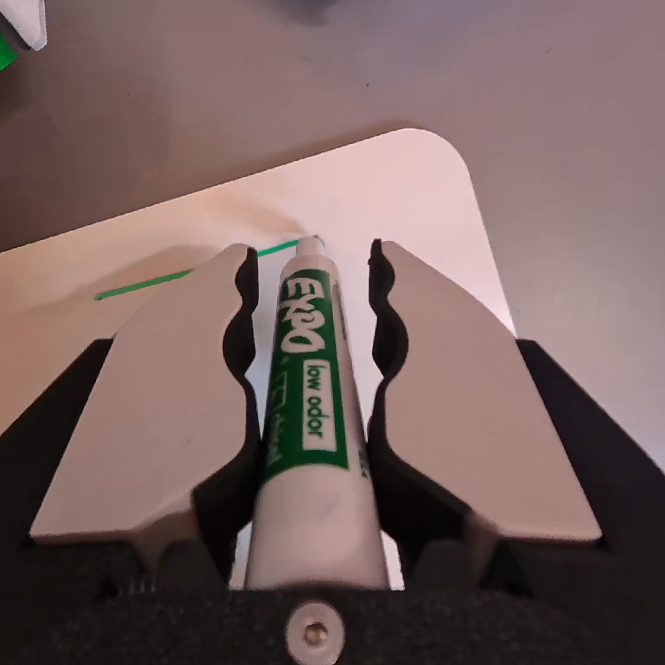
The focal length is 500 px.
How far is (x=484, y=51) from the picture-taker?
0.17 m

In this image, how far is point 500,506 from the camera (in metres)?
0.07

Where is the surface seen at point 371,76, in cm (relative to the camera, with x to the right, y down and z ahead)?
(1.3, -8.9, 16.5)

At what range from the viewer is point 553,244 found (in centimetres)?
17.6

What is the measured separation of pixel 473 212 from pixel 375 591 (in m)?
0.14

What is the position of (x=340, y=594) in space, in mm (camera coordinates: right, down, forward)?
(1, 27, 56)

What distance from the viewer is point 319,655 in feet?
0.17

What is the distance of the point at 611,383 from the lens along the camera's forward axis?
182 millimetres

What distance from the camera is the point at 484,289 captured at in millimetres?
174

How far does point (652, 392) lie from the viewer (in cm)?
18.4

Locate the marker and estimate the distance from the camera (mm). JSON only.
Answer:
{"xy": [310, 409], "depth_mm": 82}

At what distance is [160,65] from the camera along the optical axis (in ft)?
0.52
